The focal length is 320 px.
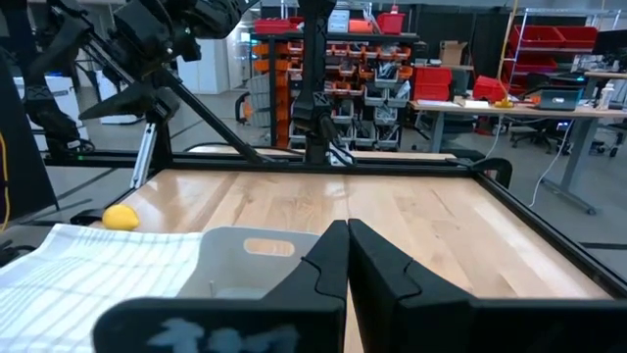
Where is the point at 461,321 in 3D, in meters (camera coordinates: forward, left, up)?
(0.036, -0.017, -0.017)

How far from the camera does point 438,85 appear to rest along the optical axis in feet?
7.69

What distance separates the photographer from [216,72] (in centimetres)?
483.3

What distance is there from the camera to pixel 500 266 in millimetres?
426

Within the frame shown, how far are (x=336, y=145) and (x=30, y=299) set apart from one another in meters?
0.59

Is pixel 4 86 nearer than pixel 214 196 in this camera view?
No

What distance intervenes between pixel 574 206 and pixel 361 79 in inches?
80.54

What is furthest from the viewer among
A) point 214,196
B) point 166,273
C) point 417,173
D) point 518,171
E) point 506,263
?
point 518,171

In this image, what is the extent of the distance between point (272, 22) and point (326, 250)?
8.752 ft

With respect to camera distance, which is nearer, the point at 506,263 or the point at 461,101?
the point at 506,263

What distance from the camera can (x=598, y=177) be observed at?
3147mm

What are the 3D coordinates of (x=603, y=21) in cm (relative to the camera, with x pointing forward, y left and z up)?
(396.6, -365.3, 197.7)

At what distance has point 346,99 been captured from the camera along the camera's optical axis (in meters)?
2.25

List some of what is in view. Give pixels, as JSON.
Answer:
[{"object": "tupperware", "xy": [246, 246]}]

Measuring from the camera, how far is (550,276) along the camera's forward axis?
408 millimetres

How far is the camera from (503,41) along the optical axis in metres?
3.86

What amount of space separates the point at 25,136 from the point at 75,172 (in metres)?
0.87

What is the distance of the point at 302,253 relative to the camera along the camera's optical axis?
13.73 inches
